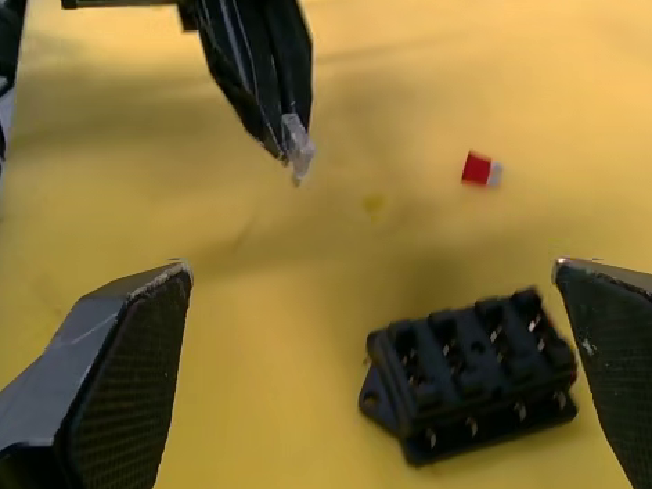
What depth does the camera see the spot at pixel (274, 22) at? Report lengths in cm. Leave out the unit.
18.1
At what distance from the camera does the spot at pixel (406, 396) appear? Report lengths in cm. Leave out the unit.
17.7
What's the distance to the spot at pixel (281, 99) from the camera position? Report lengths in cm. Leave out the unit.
17.7
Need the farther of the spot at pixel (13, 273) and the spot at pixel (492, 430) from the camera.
spot at pixel (13, 273)
